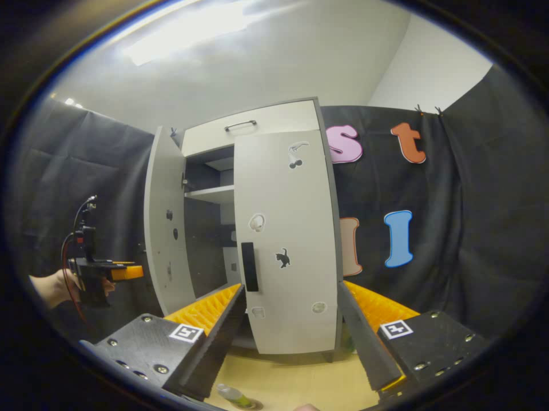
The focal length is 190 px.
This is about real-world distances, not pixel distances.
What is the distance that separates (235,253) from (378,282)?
0.726 metres

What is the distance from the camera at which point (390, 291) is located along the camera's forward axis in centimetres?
69.8

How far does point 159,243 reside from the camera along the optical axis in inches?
16.83

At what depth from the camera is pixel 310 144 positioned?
508mm

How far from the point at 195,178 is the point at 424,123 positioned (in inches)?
51.04

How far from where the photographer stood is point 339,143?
821mm

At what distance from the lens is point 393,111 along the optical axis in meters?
0.793

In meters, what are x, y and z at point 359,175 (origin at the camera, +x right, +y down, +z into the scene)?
(0.403, -0.165, 0.794)

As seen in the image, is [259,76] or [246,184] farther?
[259,76]

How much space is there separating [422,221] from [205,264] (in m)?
1.039

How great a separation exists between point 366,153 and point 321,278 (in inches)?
27.87

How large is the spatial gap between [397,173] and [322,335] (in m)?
0.862

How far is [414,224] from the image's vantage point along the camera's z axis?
27.94 inches

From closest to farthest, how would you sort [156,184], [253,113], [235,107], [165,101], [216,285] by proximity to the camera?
[156,184] → [253,113] → [216,285] → [165,101] → [235,107]

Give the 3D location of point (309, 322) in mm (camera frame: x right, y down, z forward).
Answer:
(97, 395, 437)

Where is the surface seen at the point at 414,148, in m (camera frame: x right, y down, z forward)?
(0.748, -0.361, 0.740)

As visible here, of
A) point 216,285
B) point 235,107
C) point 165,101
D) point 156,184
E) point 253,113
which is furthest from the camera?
point 235,107

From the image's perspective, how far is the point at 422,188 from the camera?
0.714 meters

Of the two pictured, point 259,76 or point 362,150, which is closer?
point 362,150

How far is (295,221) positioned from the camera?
49.0 centimetres

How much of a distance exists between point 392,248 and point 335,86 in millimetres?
2096

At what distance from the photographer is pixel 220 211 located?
34.39 inches

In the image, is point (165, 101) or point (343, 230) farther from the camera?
point (165, 101)
